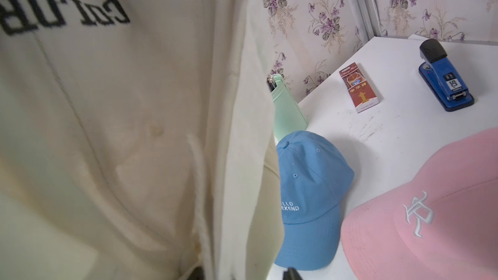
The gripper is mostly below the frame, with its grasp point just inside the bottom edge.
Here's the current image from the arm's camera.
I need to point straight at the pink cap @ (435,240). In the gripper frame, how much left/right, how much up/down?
8.6 inches right; 3.4 inches down
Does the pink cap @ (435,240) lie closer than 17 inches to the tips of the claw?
yes
